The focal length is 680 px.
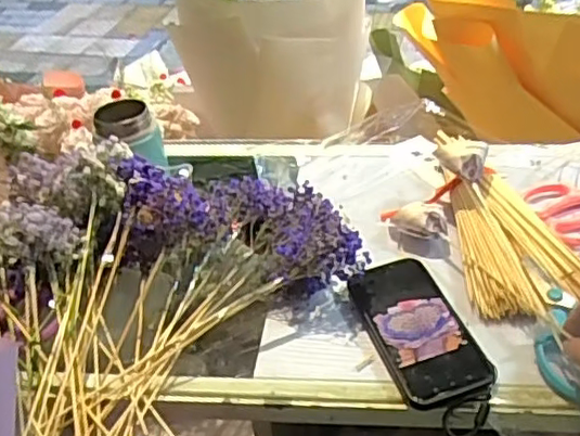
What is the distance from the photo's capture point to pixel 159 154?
2.510 ft

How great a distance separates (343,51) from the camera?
4.119ft

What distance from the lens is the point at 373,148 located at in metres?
0.829

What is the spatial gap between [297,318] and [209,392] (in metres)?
0.107

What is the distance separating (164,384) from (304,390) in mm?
116

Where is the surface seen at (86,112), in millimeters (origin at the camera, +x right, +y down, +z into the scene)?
(-389, -202, 1342)

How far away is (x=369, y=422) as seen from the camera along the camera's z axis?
1.787 ft

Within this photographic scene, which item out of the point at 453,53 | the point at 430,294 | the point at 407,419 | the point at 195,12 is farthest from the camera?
the point at 195,12

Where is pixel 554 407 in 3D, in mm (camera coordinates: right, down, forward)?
(207, 148, 513)

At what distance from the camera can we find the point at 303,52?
1212mm

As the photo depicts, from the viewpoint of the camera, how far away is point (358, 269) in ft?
2.001

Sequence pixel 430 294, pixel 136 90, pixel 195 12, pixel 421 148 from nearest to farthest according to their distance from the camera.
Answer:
pixel 430 294 < pixel 421 148 < pixel 195 12 < pixel 136 90

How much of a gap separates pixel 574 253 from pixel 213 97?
91.3 centimetres

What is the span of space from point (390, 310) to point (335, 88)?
78.1cm

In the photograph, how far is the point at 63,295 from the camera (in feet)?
2.008

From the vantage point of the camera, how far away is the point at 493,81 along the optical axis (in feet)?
3.247

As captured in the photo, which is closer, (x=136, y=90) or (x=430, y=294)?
(x=430, y=294)

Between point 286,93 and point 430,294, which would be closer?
point 430,294

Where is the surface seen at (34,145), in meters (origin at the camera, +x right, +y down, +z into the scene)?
(-0.480, -0.135, 1.326)

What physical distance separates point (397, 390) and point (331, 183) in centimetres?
30.1

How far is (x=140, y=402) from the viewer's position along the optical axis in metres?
0.557

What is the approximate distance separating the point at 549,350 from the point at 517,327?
33mm

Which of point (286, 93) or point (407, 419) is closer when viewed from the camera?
point (407, 419)
